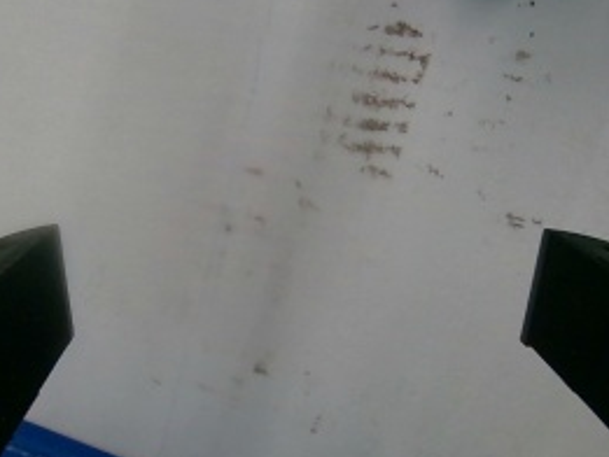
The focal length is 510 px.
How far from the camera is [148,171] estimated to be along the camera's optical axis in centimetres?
25.5

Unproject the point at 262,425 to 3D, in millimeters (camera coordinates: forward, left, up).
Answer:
(267, 23, -105)

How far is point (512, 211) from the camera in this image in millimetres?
248

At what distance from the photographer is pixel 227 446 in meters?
0.269

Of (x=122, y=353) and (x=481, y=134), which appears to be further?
(x=122, y=353)

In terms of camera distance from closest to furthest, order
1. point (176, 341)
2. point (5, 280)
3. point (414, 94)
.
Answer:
point (5, 280) → point (414, 94) → point (176, 341)

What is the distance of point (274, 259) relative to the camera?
10.09 inches

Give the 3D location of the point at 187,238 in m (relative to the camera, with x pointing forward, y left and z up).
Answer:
(0.258, 0.061, -0.005)

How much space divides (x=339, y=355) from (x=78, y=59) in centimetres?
20.4

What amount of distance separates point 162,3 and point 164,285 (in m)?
0.144

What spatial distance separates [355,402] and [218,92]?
17.2cm

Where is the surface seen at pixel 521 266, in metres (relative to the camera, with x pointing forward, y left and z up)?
(0.251, -0.101, -0.018)

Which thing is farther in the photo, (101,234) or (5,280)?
(101,234)

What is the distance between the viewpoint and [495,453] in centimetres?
26.2

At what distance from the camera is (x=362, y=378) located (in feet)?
0.856

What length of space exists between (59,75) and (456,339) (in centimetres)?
24.3

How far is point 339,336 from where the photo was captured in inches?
10.20

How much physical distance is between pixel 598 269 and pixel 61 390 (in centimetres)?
27.6

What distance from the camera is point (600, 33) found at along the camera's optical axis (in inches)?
9.36

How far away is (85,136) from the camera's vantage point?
25.5 centimetres

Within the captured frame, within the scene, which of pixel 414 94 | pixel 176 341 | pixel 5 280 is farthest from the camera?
pixel 176 341

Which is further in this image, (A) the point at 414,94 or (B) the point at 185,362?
(B) the point at 185,362

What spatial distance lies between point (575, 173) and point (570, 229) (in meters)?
0.026
